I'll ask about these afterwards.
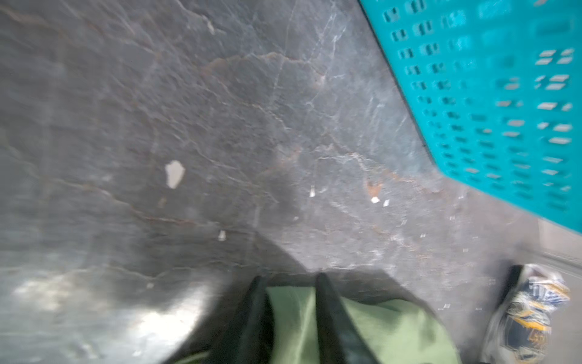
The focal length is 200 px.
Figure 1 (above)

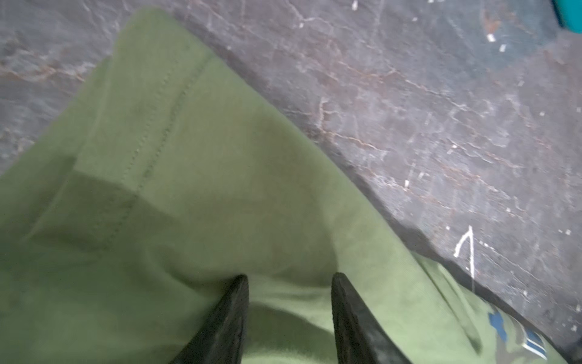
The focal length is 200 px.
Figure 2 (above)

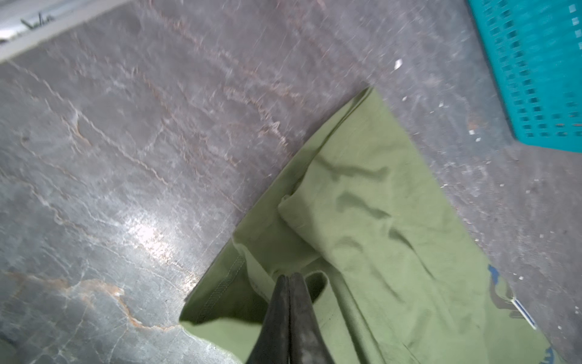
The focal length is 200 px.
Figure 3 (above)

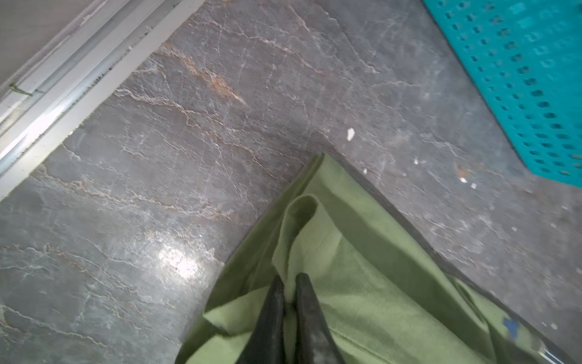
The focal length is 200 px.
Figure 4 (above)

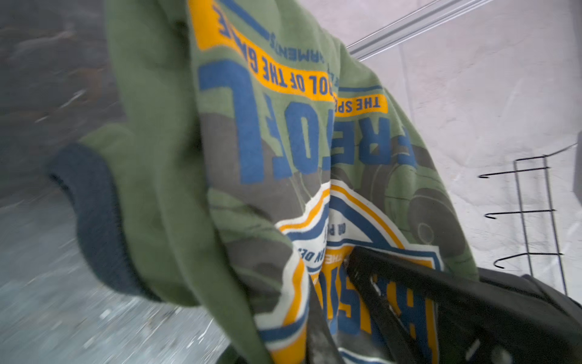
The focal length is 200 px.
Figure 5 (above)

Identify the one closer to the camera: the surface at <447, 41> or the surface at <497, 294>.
The surface at <497, 294>
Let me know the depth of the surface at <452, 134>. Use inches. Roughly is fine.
17 in
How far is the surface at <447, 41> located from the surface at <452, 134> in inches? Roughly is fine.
7 in
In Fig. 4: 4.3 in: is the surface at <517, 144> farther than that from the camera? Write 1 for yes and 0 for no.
1
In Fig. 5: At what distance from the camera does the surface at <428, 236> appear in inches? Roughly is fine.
4 in
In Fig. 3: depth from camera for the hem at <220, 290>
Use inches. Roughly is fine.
6 in
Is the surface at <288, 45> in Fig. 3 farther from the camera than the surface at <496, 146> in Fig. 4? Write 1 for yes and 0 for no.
0
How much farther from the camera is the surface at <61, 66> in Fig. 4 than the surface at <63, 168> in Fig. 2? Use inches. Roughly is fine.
3 in
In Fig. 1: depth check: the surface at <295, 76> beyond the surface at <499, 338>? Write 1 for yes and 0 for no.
0
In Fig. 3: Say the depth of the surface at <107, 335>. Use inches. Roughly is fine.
6 in
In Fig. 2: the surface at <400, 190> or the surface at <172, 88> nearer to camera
The surface at <172, 88>
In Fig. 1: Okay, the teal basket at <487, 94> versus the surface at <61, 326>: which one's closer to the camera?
The surface at <61, 326>
